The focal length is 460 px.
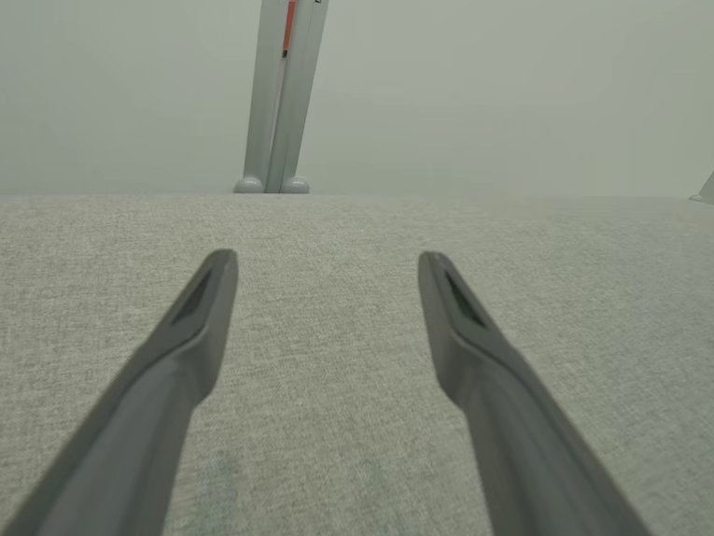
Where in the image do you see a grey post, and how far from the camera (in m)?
[287,59], 0.535 m

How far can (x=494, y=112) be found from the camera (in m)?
0.701

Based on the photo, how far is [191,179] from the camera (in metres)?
0.574

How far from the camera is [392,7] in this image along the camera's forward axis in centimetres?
54.5

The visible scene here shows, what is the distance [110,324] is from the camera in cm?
17.1

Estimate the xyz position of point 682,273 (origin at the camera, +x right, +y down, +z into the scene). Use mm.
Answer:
(230, 3, 341)

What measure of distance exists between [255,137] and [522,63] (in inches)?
15.95

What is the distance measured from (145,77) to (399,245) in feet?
1.271

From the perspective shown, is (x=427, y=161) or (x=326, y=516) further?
(x=427, y=161)

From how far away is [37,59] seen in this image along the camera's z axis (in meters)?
0.426

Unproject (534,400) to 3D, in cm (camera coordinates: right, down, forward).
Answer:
(2.6, 1.9, 7.1)

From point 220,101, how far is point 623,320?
0.471m

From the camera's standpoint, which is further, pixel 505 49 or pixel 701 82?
pixel 701 82

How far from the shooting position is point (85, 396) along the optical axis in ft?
0.471

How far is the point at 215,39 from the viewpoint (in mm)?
486

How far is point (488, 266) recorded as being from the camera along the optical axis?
0.915 ft

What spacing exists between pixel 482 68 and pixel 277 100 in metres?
0.299

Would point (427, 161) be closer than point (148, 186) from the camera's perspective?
No
